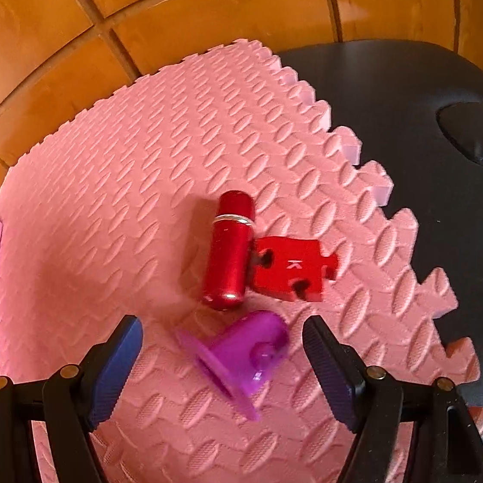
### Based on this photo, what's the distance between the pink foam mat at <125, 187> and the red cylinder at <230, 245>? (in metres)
0.147 metres.

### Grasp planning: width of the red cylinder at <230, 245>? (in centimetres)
2.3 centimetres.

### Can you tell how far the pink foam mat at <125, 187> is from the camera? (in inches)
9.4 inches.

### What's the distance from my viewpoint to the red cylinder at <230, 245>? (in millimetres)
145 millimetres.

